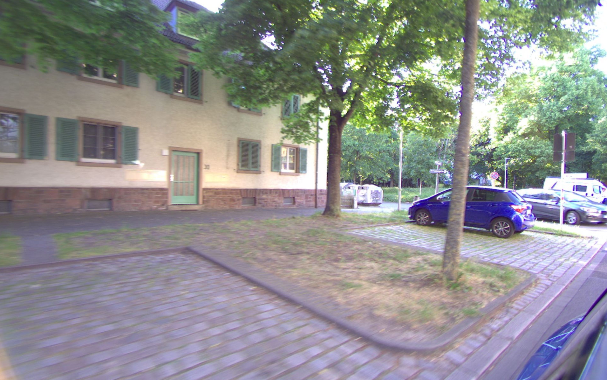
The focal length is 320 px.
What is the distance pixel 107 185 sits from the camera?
1119cm

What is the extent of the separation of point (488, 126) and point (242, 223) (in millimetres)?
42682

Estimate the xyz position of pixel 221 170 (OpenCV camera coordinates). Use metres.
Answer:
(-3.69, -0.86, 14.16)

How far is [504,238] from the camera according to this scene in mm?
9245

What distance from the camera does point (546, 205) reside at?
52.3ft

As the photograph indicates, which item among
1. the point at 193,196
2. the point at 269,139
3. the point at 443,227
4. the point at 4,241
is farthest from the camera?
the point at 269,139

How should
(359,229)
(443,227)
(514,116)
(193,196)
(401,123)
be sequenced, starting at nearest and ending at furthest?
(359,229) → (443,227) → (401,123) → (193,196) → (514,116)

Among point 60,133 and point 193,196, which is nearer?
point 60,133

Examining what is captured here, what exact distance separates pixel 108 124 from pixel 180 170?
306 cm

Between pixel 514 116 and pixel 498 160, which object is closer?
pixel 514 116

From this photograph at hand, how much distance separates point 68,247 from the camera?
5.61 m

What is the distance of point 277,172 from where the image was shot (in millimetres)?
16291

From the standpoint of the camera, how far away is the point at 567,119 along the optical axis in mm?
33245

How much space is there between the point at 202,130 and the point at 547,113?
36.9 metres

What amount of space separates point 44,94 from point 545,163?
41645mm

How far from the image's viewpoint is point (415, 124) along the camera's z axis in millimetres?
12572

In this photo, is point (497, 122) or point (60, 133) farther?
point (497, 122)

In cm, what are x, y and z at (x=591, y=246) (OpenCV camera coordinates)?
(762, 143, 846)

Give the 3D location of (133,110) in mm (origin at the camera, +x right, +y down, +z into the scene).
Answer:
(-6348, -2839, 11685)

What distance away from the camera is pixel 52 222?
8.26 metres

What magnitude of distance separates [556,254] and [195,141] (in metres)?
12.5

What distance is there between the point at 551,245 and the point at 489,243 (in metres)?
1.63

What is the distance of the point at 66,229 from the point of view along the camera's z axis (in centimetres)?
750
